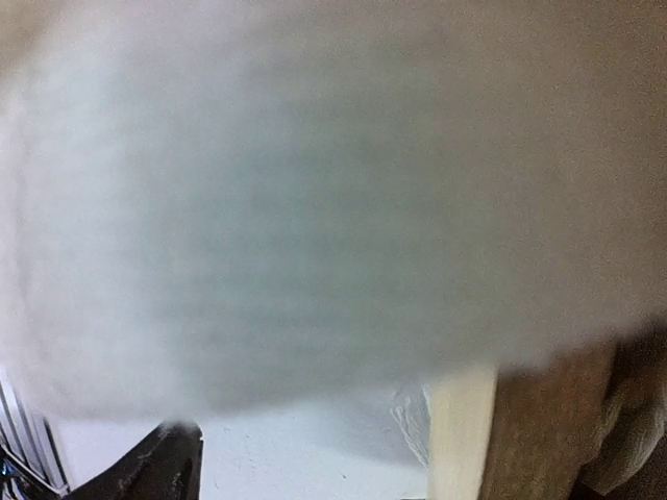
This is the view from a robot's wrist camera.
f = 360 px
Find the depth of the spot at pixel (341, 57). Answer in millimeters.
It's roughly 108 mm from the lens.
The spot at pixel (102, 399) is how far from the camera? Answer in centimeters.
Somewhere near 17.1 cm.
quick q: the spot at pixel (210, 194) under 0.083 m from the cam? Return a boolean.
False
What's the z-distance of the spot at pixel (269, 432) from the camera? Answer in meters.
I'd say 0.150 m.
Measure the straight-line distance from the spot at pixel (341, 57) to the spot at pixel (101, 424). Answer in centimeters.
Approximately 24.0 cm.
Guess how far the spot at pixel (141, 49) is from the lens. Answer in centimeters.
Approximately 12.0 cm.
